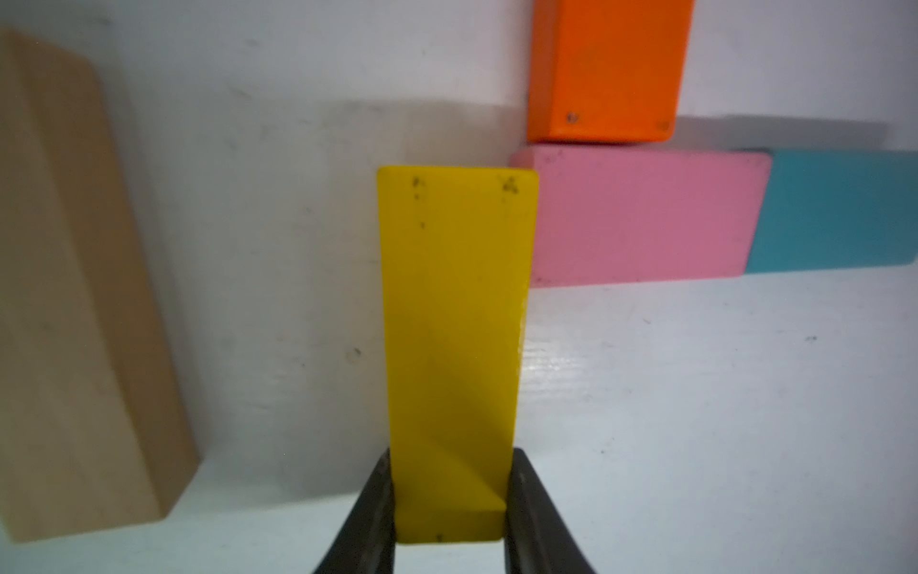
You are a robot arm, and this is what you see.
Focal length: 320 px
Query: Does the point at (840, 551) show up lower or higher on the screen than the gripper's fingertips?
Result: Lower.
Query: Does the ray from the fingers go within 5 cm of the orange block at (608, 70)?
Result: No.
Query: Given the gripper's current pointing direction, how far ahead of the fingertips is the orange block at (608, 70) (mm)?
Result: 8 mm.
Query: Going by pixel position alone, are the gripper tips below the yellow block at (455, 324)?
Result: Yes.
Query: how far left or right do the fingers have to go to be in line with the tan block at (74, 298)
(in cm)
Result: 7 cm to the left.
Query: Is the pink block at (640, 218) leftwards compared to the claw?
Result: No.
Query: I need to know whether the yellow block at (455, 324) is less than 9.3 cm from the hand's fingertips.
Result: Yes.
